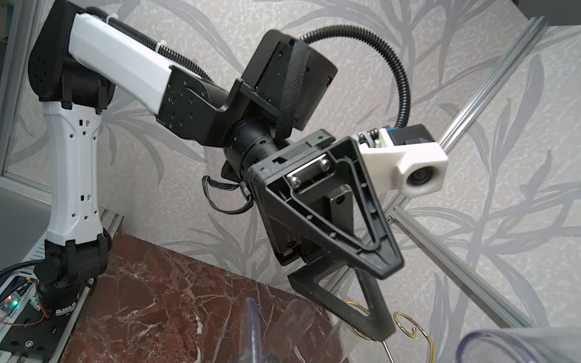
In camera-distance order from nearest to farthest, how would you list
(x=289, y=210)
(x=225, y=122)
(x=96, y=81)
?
(x=289, y=210) → (x=225, y=122) → (x=96, y=81)

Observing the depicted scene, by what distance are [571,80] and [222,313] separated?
93.4cm

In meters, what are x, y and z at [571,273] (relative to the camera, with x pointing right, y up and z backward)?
(0.511, -0.164, -0.593)

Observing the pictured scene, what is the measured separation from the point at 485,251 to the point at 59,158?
86.7cm

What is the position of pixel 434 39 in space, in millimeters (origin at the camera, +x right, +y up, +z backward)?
(347, 328, -798)

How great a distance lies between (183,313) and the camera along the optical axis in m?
0.593

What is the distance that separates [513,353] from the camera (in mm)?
122

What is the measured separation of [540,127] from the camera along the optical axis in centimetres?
74.9

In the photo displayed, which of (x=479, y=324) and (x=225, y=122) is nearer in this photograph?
(x=225, y=122)

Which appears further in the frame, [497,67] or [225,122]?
[497,67]

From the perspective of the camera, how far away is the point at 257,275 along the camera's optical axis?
0.944 m

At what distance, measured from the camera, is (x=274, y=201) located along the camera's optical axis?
0.173 metres

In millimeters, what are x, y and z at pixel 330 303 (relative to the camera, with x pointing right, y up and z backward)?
(28, -86, -211)

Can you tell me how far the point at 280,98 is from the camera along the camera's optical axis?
0.256m

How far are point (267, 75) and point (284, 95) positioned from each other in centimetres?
2.9

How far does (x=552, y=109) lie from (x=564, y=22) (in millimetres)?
222

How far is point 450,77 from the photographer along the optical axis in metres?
0.852

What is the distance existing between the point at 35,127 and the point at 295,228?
733 millimetres

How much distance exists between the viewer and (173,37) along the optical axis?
626mm

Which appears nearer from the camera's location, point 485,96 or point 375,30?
point 375,30

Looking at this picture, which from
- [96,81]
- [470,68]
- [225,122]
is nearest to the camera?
[225,122]

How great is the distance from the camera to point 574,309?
0.567 meters

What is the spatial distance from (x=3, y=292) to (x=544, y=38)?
127.7cm
